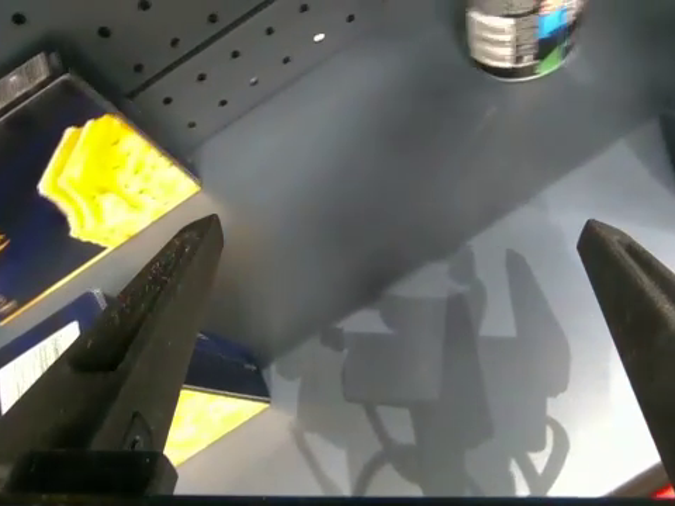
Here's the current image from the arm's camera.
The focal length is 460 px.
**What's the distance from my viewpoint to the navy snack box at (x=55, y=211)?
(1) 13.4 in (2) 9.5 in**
2

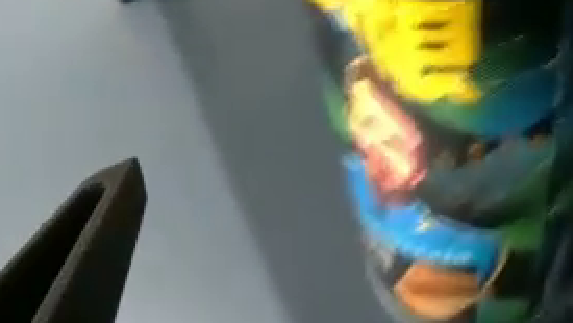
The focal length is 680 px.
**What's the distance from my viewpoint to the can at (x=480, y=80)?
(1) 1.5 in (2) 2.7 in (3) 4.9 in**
3

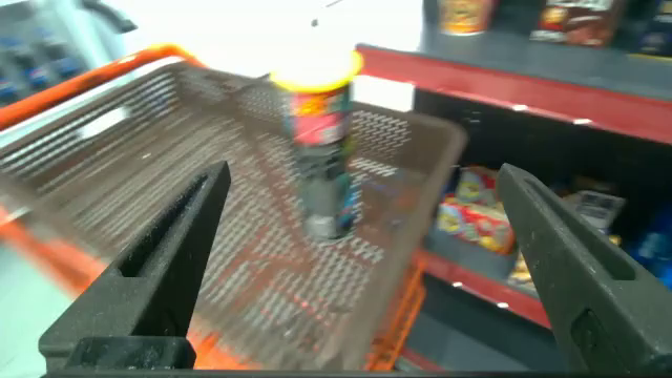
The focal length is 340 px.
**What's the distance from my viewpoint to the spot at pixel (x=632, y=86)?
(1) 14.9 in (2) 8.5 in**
1

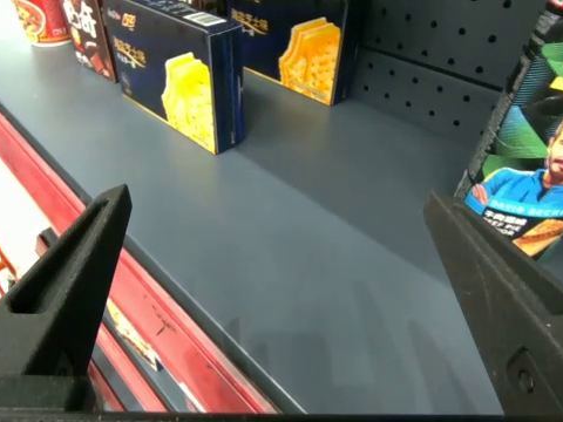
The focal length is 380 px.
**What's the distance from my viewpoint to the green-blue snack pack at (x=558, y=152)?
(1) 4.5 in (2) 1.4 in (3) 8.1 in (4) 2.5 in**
3

